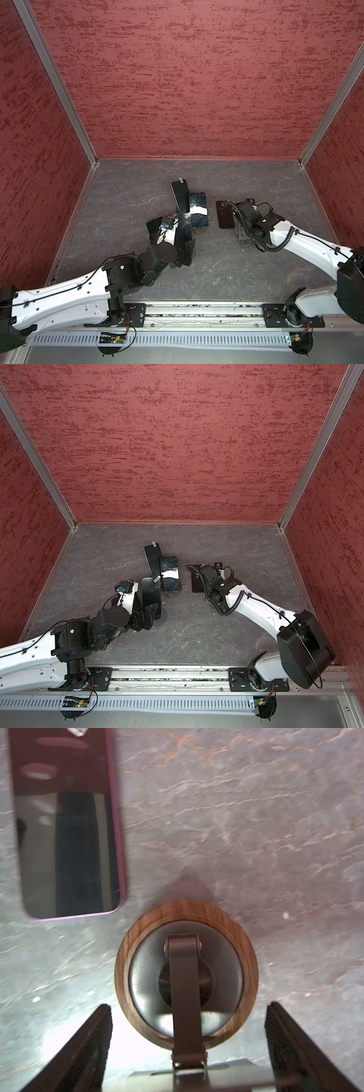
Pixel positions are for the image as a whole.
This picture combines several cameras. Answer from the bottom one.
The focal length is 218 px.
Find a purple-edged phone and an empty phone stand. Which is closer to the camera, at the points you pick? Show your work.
Purple-edged phone: at (66, 822), depth ≈ 15.8 cm
Empty phone stand: at (134, 973), depth ≈ 13.6 cm
Compare the depths: 13.6 < 15.8
Closer: empty phone stand
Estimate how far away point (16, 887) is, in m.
0.160
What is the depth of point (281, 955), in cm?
18.2
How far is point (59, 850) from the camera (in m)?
0.157
